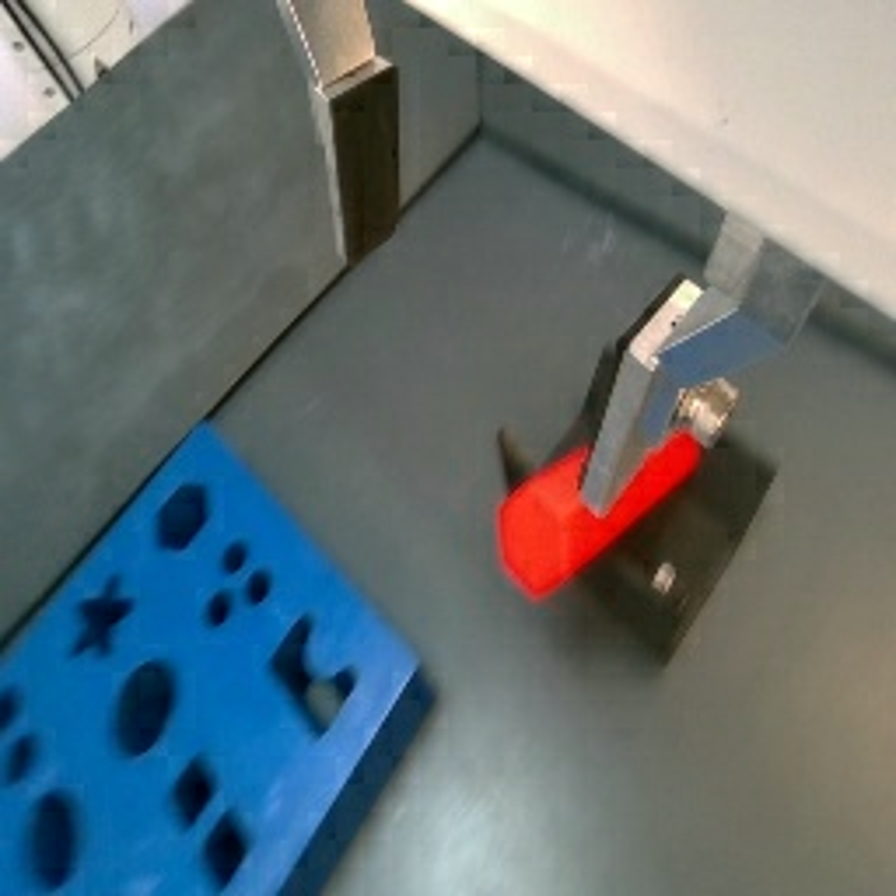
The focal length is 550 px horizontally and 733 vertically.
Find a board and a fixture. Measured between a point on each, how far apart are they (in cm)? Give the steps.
Board: at (197, 684), depth ≈ 32.3 cm
Fixture: at (687, 551), depth ≈ 33.4 cm
Offset in the image plane ≈ 30.1 cm
Depth offset = 33.4 - 32.3 = 1.1 cm
Distance = √(offset in the image plane² + depth offset²) = √(30.1² + 1.1²) = 30.1 cm
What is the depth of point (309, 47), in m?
0.118
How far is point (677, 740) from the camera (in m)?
0.299
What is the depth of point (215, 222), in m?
0.471
